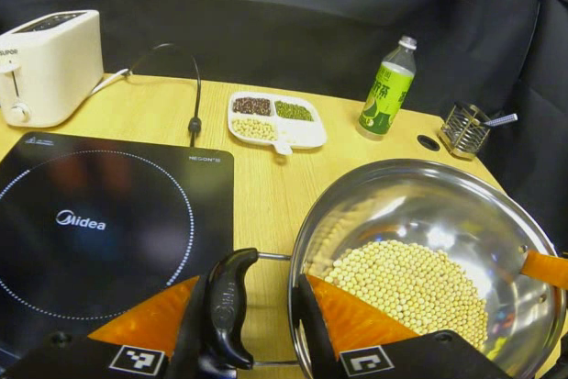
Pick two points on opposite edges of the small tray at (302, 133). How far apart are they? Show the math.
True size ≈ 14.5 cm
Edge pixels: (227, 116), (325, 131)
Apparent size = √((325 − 227)² + (131 − 116)²) = 99 px
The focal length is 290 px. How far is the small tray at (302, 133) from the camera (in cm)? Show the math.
Distance = focal length × true size / apparent size = 290 × 14.5 / 99 = 42.5 cm
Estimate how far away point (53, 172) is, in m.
0.232
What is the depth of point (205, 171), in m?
0.286
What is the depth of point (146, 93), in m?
0.462
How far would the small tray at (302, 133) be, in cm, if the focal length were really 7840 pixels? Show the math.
Distance = focal length × true size / apparent size = 7840 × 14.5 / 99 = 1148.3 cm
